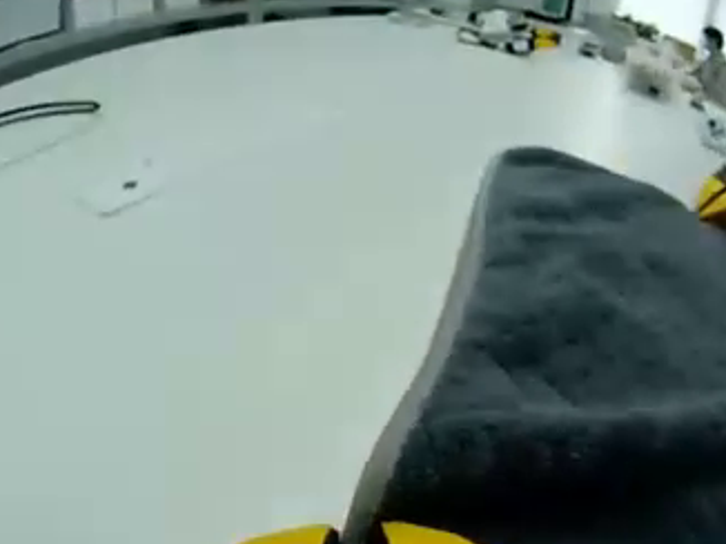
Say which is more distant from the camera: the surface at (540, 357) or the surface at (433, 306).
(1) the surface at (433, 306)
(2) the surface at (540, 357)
(1) the surface at (433, 306)
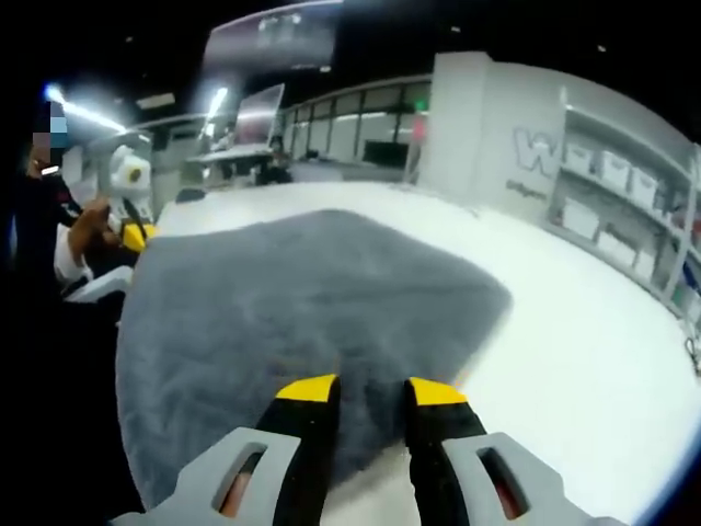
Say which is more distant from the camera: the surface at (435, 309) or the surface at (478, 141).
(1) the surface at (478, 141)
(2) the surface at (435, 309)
(1) the surface at (478, 141)
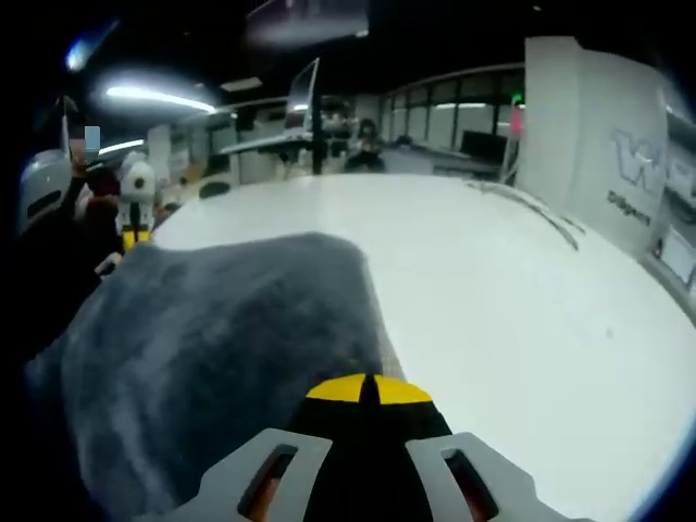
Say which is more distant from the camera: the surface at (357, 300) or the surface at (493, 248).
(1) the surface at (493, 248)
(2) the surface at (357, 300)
(1) the surface at (493, 248)
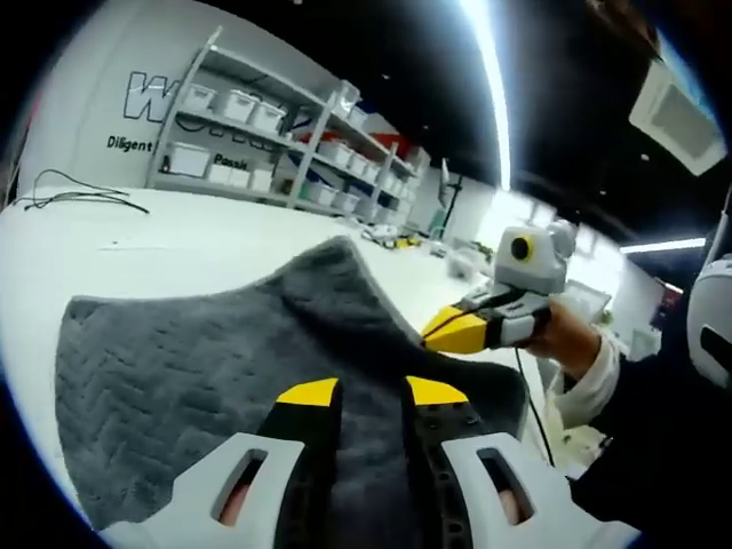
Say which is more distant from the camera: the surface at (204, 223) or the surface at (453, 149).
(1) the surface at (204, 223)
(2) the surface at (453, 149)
(2) the surface at (453, 149)
